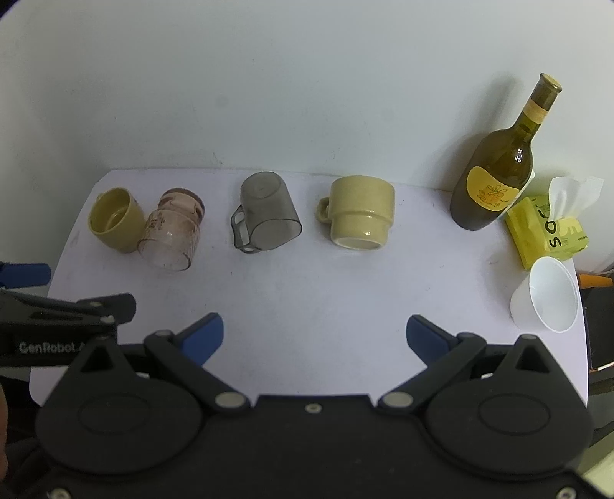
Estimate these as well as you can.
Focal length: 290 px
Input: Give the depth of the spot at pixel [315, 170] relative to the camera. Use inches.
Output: Approx. 16.7 in.
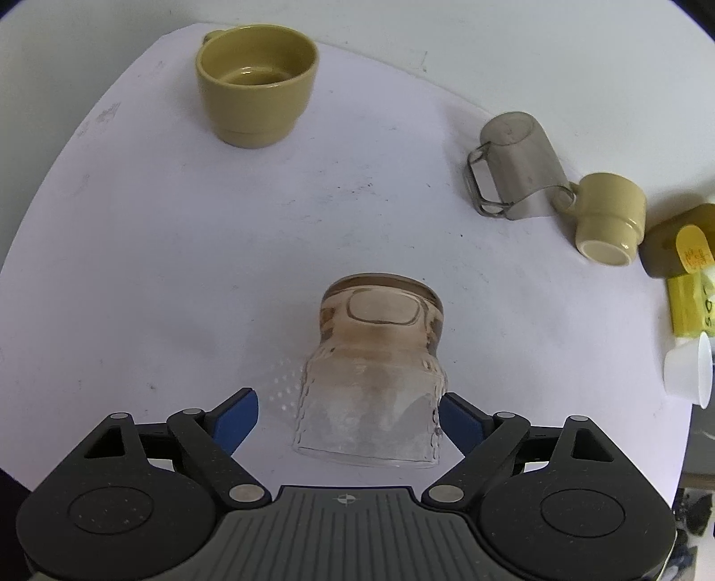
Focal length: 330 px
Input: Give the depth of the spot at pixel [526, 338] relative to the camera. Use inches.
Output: Approx. 10.0 in.
